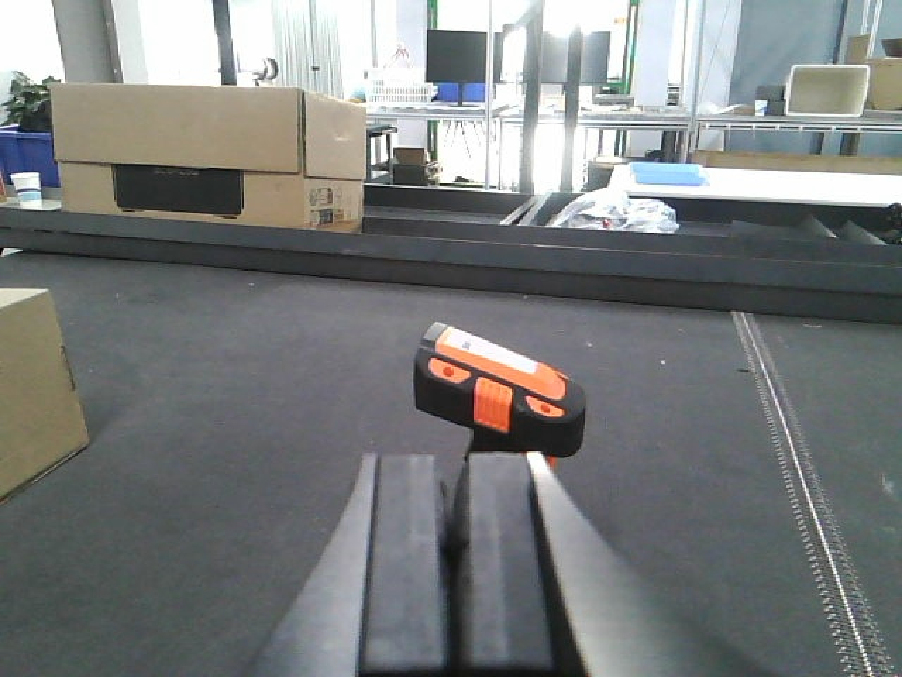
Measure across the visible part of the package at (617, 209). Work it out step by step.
True span ≈ 26.6 cm
Opposite edges: (566, 207), (673, 212)
Apparent span = √((673 - 566)² + (212 - 207)²) = 107 px
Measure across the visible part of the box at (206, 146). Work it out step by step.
True span ≈ 22.0 cm
Opposite edges: (202, 221), (210, 88)
Apparent span = √((210 - 202)² + (221 - 88)²) = 133 px
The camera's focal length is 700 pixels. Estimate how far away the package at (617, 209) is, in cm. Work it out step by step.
Depth = focal length × true span / apparent span = 700 × 26.6 / 107 = 174.0 cm
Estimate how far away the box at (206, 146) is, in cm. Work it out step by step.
Depth = focal length × true span / apparent span = 700 × 22.0 / 133 = 115.8 cm
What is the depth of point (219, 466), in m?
0.627
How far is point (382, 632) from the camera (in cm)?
8.1
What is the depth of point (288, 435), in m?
0.676
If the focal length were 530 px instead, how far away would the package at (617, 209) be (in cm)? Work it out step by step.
Depth = focal length × true span / apparent span = 530 × 26.6 / 107 = 131.8 cm
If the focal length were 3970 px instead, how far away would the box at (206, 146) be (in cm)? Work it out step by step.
Depth = focal length × true span / apparent span = 3970 × 22.0 / 133 = 656.7 cm
